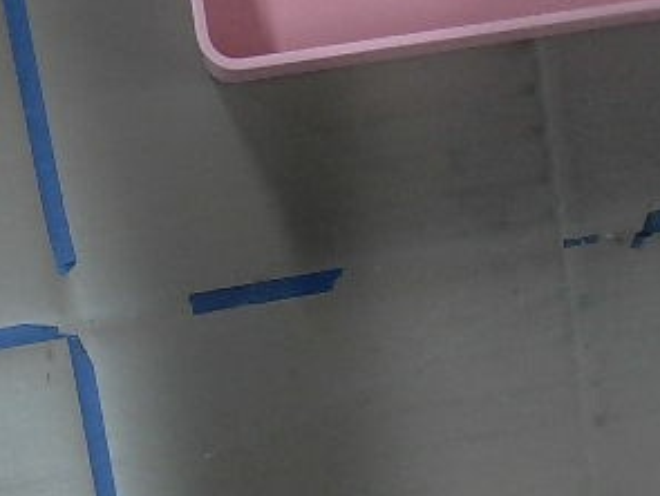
Question: Looking at this photo, what's the depth of the surface at column 61, row 72, in inches? Answer in JSON.
Answer: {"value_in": 18.9}

Question: Would you say the surface at column 540, row 235 sits under 50 inches away from the camera? Answer in JSON.
Answer: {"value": true}

Question: How far away from the viewer does the surface at column 578, row 450 sit, in inches? Answer in JSON.
Answer: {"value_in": 20.7}

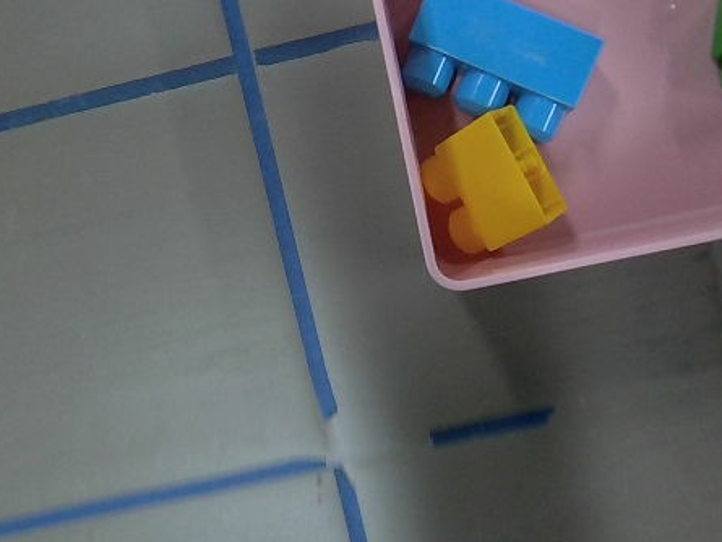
Question: Looking at this photo, what's the depth of the surface at column 351, row 39, in inches? Answer in JSON.
Answer: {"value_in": 17.1}

Question: Would you say the surface at column 489, row 304 sits under 20 inches away from the camera? Answer in JSON.
Answer: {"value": true}

Question: How far away from the viewer does the surface at column 205, row 352 sit, in inches? Answer in JSON.
Answer: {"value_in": 17.5}

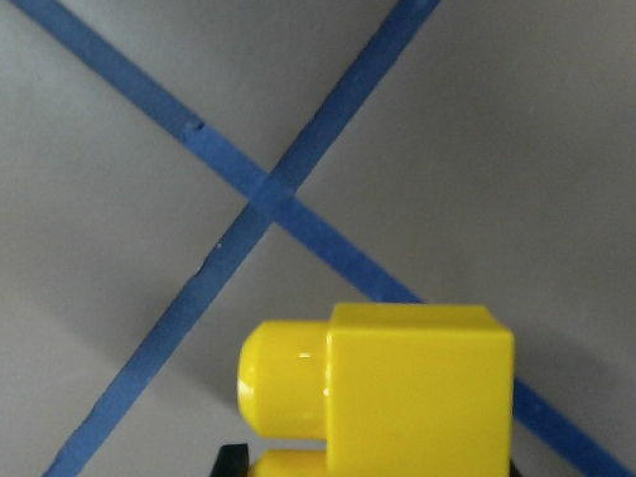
Question: Looking at this photo, what's the depth of the surface at column 279, row 443, in inches? Answer in JSON.
Answer: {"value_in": 7.4}

Question: Would you say the surface at column 534, row 144 sits under 3 inches away from the camera? Answer in JSON.
Answer: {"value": false}

Question: How far away from the viewer does the surface at column 202, row 24 sit, in inches? Answer in JSON.
Answer: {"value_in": 7.3}

